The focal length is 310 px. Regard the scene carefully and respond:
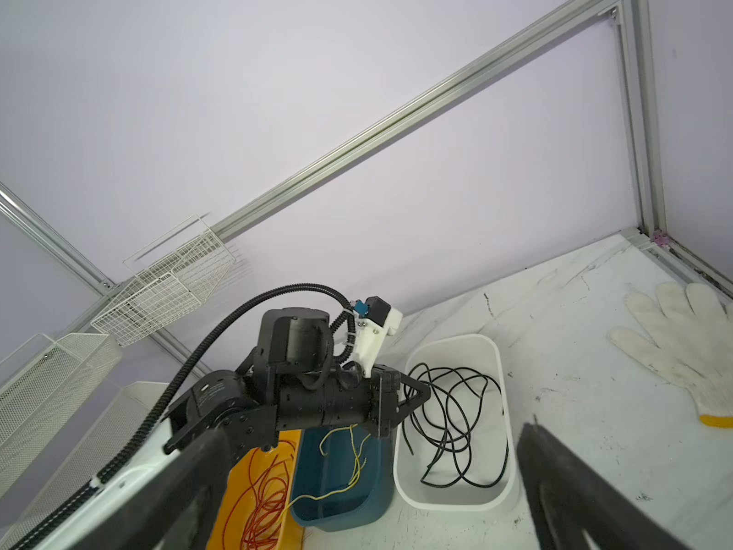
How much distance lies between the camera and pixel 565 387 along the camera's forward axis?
0.458 metres

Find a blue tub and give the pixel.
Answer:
(344,509)

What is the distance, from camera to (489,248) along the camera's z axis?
67.5 cm

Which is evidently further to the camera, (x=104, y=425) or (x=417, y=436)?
(x=104, y=425)

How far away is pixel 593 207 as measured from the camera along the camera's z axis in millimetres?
608

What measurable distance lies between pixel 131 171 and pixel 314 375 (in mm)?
609

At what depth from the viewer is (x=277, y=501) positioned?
0.576 meters

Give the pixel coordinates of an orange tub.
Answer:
(225, 514)

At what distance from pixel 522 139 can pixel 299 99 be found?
40.6 cm

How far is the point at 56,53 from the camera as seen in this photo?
52.9 centimetres

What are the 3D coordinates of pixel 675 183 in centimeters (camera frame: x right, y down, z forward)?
(51.9, -14.4, 50.7)

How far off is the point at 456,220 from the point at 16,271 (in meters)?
0.952

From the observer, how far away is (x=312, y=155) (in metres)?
0.591

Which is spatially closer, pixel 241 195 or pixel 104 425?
pixel 241 195

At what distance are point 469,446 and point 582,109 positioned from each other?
551 mm

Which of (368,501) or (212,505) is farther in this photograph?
(368,501)

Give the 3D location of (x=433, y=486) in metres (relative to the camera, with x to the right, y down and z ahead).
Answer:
(0.095, 0.280, 0.445)

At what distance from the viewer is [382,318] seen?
38.4 centimetres

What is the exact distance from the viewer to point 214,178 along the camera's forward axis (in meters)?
0.631
